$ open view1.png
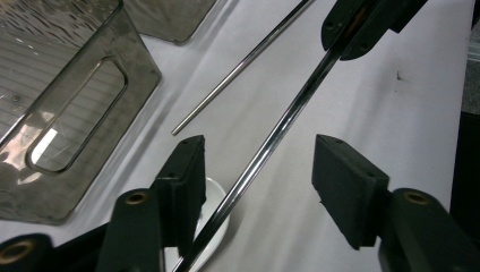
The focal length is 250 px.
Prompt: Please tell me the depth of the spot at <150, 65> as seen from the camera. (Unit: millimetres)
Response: 208 mm or so.

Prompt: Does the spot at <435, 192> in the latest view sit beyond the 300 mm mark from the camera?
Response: no

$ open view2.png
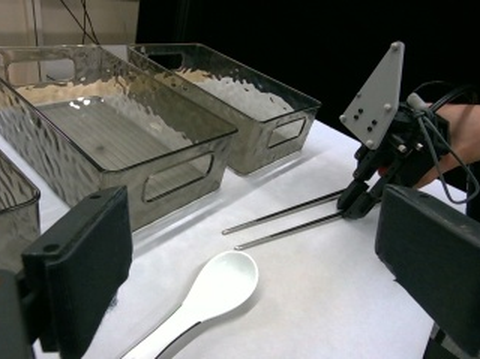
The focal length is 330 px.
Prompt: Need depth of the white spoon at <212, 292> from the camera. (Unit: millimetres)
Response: It's roughly 251 mm from the lens.

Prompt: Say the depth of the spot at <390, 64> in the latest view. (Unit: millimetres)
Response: I'd estimate 289 mm.

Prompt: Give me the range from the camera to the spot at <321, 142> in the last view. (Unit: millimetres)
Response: I'd say 545 mm.

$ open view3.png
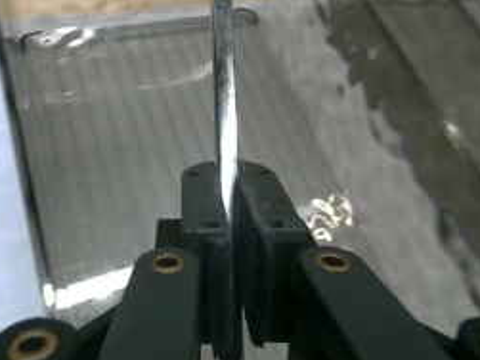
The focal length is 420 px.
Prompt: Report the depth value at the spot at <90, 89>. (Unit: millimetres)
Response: 216 mm.

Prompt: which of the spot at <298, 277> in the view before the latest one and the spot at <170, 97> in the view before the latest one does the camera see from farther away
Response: The spot at <170, 97> in the view before the latest one is the farther one.

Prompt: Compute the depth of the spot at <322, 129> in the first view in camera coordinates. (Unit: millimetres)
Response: 190 mm from the camera.

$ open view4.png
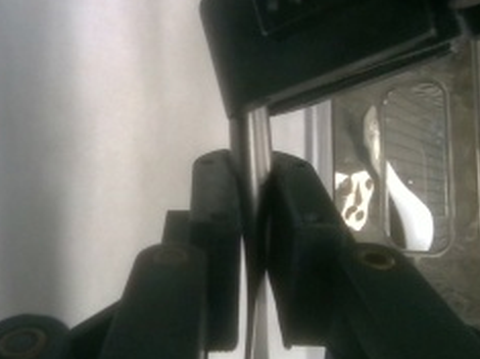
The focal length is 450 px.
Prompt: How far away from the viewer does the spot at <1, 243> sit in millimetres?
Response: Around 109 mm.

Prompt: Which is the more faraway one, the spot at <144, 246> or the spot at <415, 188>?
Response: The spot at <415, 188>, by depth.

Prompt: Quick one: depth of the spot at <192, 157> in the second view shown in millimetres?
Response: The camera is 293 mm from the spot at <192, 157> in the second view shown.

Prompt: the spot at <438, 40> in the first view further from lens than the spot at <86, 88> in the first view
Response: yes

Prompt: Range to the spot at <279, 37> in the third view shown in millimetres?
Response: It's 250 mm away.

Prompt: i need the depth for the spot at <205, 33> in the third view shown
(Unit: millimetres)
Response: Estimated at 253 mm.

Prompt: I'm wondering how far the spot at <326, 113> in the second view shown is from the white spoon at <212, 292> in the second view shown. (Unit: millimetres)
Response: Around 760 mm.

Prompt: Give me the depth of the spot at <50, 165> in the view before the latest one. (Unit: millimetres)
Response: Approximately 192 mm.

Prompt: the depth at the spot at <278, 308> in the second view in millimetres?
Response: I'd estimate 262 mm.

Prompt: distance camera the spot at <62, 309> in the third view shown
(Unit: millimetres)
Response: 167 mm from the camera.

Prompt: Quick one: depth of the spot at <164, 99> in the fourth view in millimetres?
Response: 155 mm.

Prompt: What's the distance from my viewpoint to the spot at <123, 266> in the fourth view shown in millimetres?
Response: It's about 139 mm away.

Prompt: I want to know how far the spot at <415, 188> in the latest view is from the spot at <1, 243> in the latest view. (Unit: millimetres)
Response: Around 184 mm, point to point.

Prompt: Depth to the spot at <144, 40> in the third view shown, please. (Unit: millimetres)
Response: Roughly 239 mm.

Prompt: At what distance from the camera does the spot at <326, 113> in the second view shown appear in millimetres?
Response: That's 911 mm.

